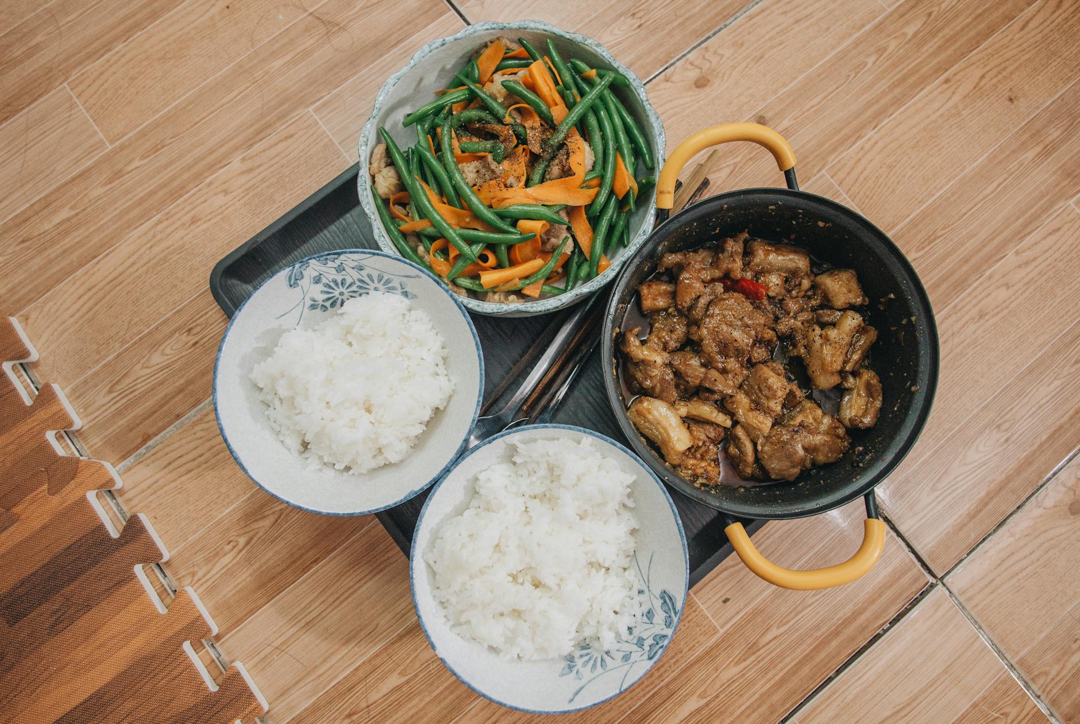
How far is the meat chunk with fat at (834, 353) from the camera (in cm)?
59.0
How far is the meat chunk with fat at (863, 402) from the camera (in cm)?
59.7
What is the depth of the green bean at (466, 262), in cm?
57.3
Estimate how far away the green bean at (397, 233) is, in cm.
57.9
